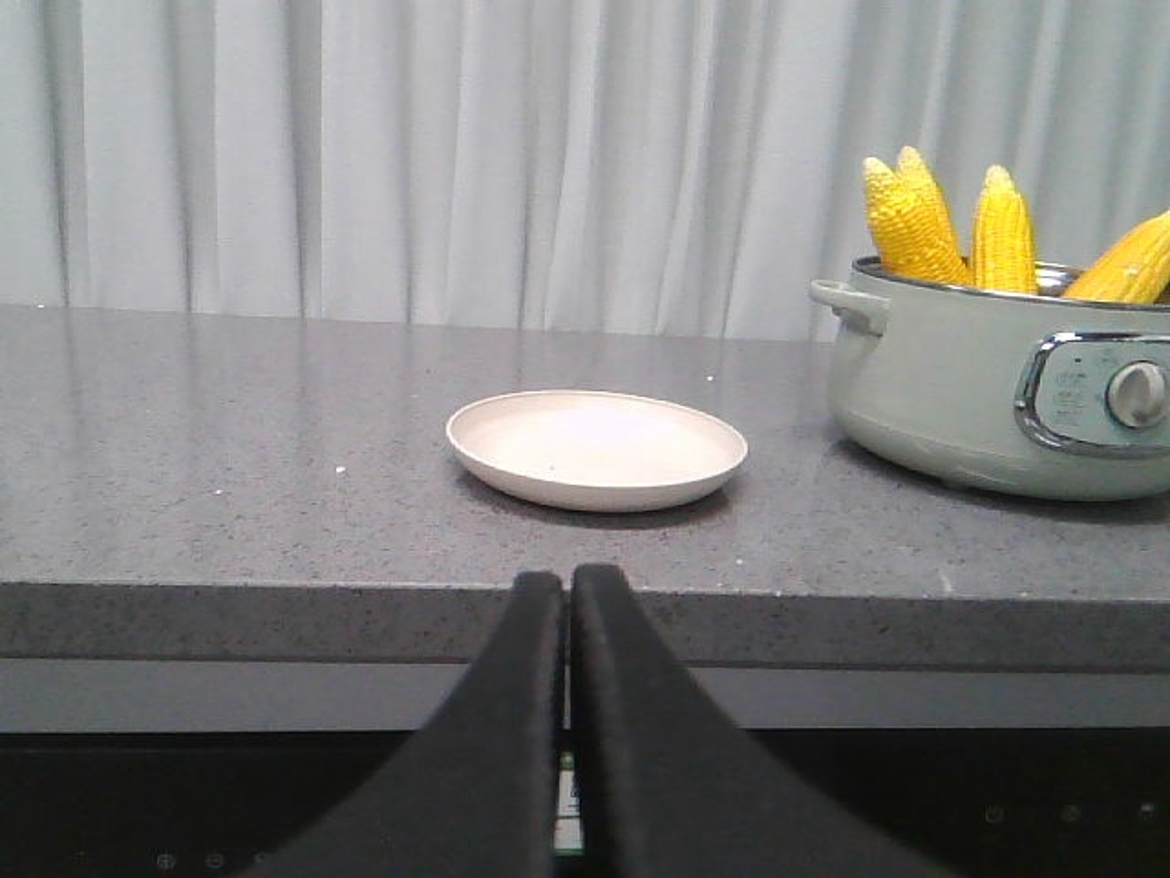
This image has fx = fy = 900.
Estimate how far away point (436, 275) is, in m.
1.039
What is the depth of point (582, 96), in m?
0.973
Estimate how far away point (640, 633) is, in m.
0.098
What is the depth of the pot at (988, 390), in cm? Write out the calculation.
Real size ≈ 12.2 cm
Endpoints: (985, 486), (993, 292)
Size in pixels = √((993 − 985)² + (486 − 292)²) = 194 px
Depth = focal length × real size / size in pixels = 900 × 12.2 / 194 = 56.6 cm
